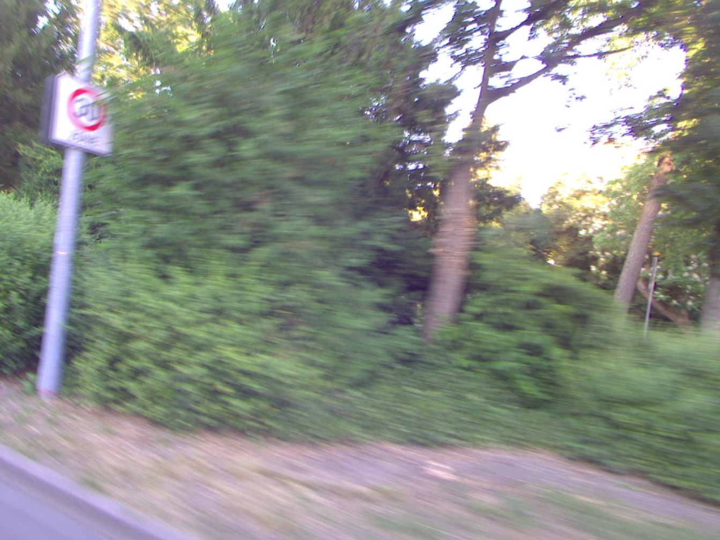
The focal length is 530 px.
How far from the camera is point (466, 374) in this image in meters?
6.17

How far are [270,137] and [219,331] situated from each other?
1692 millimetres

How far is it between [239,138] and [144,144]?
0.92 m

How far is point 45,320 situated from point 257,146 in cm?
302

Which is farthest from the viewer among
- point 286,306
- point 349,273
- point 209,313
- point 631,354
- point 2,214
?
point 2,214

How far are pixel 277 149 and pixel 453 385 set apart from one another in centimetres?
299

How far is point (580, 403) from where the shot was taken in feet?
17.6

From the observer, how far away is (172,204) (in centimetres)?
495

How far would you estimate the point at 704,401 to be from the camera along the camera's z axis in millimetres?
4754

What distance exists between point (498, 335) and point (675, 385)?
1.82 meters

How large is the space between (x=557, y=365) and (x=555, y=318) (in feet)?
1.73

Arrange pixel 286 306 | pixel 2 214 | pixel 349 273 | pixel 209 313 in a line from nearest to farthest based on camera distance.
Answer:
pixel 209 313 < pixel 286 306 < pixel 349 273 < pixel 2 214

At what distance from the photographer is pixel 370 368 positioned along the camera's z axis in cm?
539

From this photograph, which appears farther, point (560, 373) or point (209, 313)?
point (560, 373)

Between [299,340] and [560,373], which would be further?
[560,373]

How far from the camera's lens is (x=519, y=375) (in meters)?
6.16

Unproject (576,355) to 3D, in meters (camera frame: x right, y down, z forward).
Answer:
(2.55, 0.98, 6.60)

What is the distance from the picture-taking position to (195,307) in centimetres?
448

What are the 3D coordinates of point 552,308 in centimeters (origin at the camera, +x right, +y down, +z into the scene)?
(225, 44, 650)

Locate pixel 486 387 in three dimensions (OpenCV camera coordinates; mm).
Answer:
(1391, 1255, 6054)

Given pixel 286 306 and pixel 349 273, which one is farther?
pixel 349 273

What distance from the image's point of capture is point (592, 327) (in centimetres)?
667

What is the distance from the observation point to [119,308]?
4.60 m
